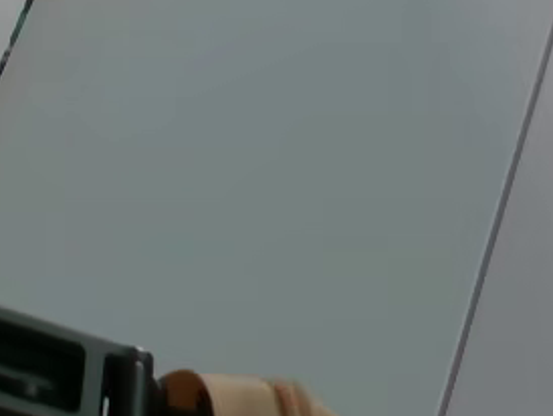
The depth at the point at (231, 112) is 68.1 cm.
Of the point at (81, 295) and the point at (295, 340), the one nearer the lens is the point at (295, 340).
The depth at the point at (134, 303) is 65.7 cm.
The point at (255, 285) lies at roughly 62.0 cm from the camera.
A straight line from the point at (81, 295) to the point at (134, 303) would be 4.1 cm long.
